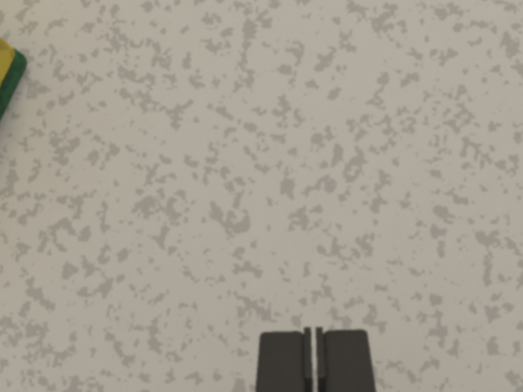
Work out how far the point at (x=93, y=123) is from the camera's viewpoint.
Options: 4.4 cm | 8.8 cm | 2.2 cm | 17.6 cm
17.6 cm
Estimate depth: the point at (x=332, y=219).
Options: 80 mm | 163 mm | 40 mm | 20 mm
163 mm
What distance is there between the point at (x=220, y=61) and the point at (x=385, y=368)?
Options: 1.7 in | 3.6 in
3.6 in
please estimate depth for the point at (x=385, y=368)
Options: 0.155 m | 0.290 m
0.155 m
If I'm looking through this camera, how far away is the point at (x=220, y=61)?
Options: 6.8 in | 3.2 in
6.8 in
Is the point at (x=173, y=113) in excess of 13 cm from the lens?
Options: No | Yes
Yes
